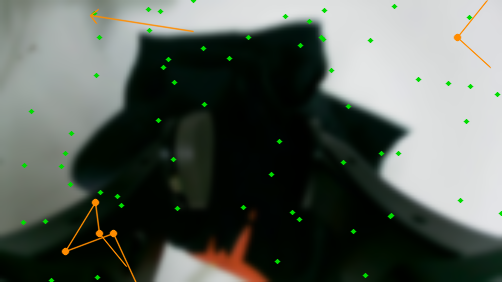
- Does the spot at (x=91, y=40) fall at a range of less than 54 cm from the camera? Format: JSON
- {"answer": true}
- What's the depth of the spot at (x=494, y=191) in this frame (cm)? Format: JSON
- {"answer_cm": 21.2}
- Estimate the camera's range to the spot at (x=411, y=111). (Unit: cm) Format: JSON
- {"answer_cm": 23.3}
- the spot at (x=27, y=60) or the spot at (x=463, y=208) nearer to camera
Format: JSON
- {"answer": "spot at (x=463, y=208)"}
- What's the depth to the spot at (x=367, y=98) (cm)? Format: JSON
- {"answer_cm": 23.6}
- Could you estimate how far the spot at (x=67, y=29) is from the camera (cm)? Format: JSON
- {"answer_cm": 25.0}
